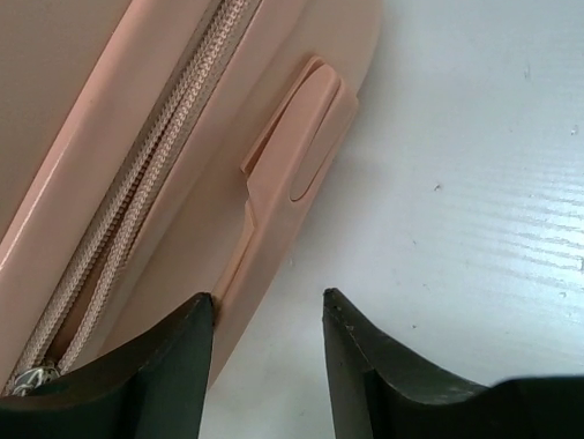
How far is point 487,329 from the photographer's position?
0.18 m

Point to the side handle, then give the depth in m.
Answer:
(299, 143), 0.139 m

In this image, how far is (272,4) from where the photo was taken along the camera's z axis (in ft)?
0.38

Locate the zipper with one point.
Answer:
[162,155]

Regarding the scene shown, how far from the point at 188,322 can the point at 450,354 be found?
120 millimetres

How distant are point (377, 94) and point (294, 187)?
0.10 meters

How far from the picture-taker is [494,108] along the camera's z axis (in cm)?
19.5

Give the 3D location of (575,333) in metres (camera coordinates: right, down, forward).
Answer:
(0.103, 0.041, 0.165)

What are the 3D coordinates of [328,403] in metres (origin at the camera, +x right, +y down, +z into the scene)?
(0.017, 0.084, 0.205)

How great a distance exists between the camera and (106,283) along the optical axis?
0.11m

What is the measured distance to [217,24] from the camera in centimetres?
11.0

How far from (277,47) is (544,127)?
119mm

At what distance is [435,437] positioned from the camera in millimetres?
44

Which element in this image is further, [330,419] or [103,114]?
[330,419]

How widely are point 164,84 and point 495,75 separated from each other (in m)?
0.15

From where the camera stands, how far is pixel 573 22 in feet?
0.61

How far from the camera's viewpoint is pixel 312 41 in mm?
141

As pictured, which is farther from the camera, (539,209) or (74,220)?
(539,209)
